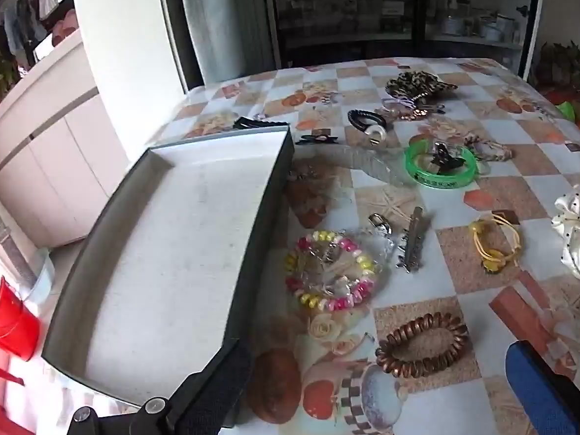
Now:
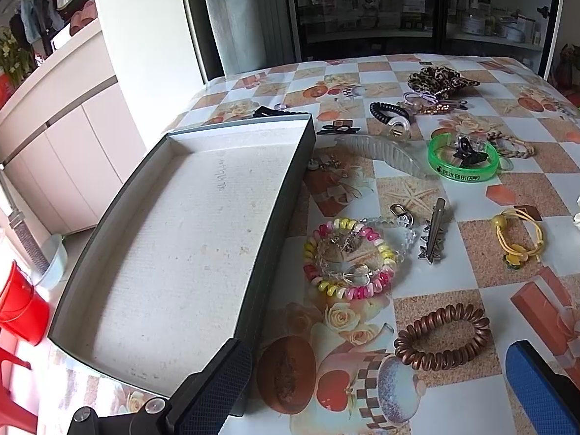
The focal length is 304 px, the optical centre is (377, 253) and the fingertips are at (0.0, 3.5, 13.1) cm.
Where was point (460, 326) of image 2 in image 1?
[438, 333]
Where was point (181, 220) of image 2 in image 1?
[165, 235]
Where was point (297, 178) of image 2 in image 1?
[277, 190]
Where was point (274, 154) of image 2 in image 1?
[254, 166]
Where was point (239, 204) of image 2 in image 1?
[221, 218]
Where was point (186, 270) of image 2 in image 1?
[172, 285]
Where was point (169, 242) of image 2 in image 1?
[156, 258]
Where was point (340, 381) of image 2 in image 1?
[325, 391]
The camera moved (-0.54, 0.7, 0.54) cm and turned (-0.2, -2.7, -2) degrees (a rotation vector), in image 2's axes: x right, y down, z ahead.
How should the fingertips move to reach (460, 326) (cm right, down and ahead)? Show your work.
Same point in image 1: (438, 333)
Lens distortion: small
With the camera's turn undone = (438, 333) rotated by (0.2, 2.7, 2) degrees = (450, 335)
Shift in x = 450 - 460 = -10 px
Pixels from centre = 450 - 377 = 73 px
Depth = (focal length · move right - pixels from centre · move ahead) / shift = (304 · (-0.54) - 73 · 0.54) / (-10) = (-164.16 - 39.42) / (-10) = -203.58 / (-10) = 20.4 cm
Right of the camera ≈ 5.8 cm
Down from the camera ≈ 5.1 cm
Offset = (right, down, depth) - fingertips = (5.8, 5.1, 20.4) - (0.0, 3.5, 13.1) = (5.8, 1.6, 7.3) cm
Between the fingers? no
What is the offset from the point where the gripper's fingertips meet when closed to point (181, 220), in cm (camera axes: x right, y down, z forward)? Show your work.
Same point in image 1: (165, 235)
Lens distortion: too large to triangulate
Estimated depth ≈ 25.3 cm
Right of the camera ≈ -19.2 cm
Down from the camera ≈ -3.3 cm
Offset = (right, down, depth) - fingertips = (-19.2, -3.3, 25.3) - (0.0, 3.5, 13.1) = (-19.2, -6.8, 12.2) cm
Between the fingers? no
